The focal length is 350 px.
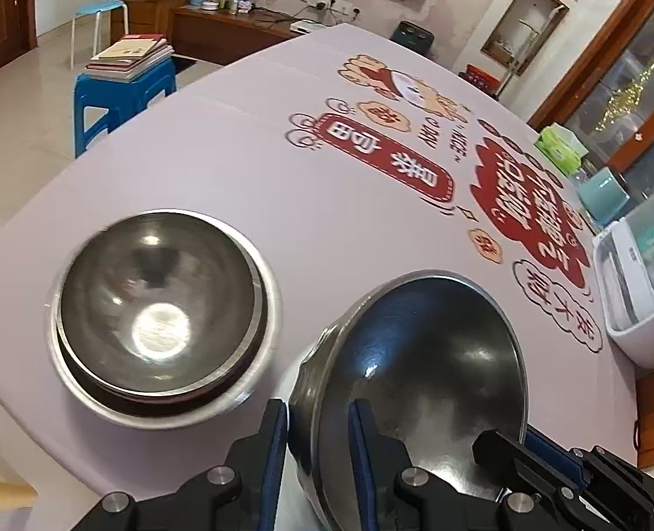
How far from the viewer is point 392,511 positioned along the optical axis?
62 millimetres

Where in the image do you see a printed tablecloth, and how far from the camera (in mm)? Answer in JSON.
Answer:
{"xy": [260, 177], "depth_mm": 353}

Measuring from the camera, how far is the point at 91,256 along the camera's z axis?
0.176 meters

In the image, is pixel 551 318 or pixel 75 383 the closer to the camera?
pixel 75 383

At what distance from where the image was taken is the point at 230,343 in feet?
0.608

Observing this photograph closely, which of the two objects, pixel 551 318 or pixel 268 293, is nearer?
pixel 268 293

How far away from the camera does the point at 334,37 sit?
0.737 m

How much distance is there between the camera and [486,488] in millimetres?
118

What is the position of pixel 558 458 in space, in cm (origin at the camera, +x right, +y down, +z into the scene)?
(10.9, 8.3, 11.7)

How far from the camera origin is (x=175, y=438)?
0.630 feet

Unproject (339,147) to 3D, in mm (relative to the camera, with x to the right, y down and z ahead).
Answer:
(17, -152, 431)

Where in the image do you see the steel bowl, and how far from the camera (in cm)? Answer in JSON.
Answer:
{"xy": [430, 381], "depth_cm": 14.6}

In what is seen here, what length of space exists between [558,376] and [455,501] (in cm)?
38.7

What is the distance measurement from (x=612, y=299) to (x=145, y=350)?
2.179ft

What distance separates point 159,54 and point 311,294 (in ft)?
3.632

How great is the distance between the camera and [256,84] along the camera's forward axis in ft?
1.557

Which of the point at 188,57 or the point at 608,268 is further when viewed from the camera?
the point at 188,57

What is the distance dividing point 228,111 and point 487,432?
440 millimetres

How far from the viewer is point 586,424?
1.047 ft
